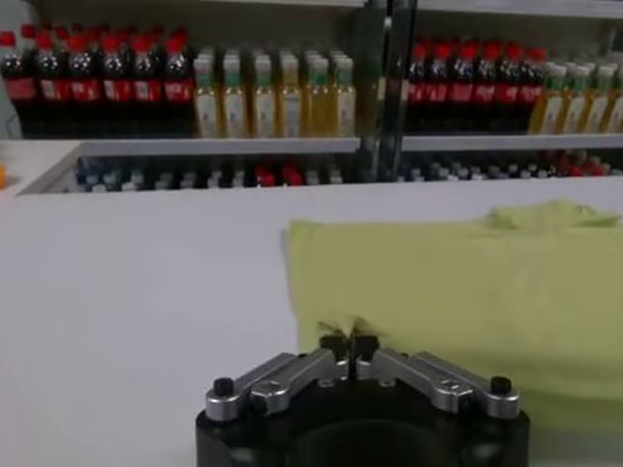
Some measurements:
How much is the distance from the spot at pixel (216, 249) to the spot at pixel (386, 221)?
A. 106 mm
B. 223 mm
B
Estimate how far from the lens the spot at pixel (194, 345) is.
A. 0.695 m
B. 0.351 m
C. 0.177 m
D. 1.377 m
B
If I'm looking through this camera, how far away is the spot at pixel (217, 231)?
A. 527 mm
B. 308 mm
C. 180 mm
A
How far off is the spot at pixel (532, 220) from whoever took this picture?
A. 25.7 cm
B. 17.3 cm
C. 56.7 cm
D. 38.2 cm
C
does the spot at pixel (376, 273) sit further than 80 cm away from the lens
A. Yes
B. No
B
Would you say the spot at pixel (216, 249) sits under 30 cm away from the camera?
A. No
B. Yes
A
